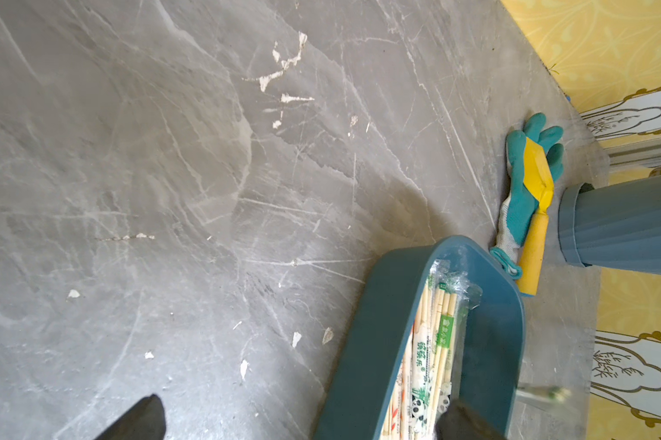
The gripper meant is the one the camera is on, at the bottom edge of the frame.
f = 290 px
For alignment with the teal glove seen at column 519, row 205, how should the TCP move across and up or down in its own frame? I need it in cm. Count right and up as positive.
(28.6, -2.9)
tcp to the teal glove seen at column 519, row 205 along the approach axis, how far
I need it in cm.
29.1
